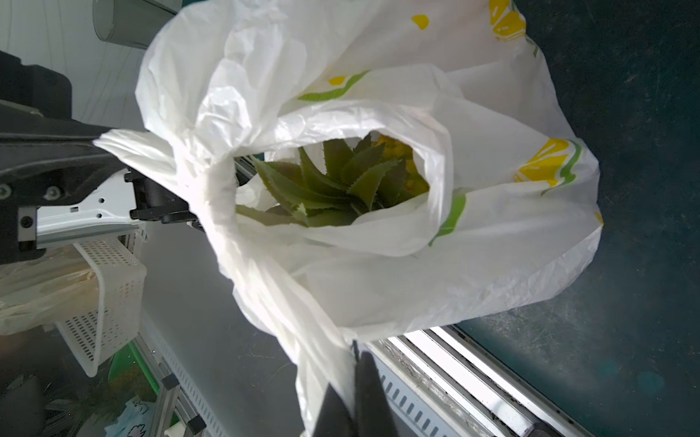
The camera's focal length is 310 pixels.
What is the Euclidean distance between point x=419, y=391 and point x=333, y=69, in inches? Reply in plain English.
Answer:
The Euclidean distance from point x=419, y=391 to point x=333, y=69 measures 14.8 in.
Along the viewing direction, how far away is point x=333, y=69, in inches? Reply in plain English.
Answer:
Point x=333, y=69 is at a depth of 4.3 in.
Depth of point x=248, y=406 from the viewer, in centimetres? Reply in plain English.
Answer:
The distance between the lens and point x=248, y=406 is 58.8 cm.
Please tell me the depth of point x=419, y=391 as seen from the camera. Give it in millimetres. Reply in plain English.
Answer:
From where the picture was taken, point x=419, y=391 is about 384 mm away.
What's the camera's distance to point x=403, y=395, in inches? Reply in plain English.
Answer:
The camera sees point x=403, y=395 at a depth of 15.7 in.
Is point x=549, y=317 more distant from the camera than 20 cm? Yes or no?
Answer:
yes
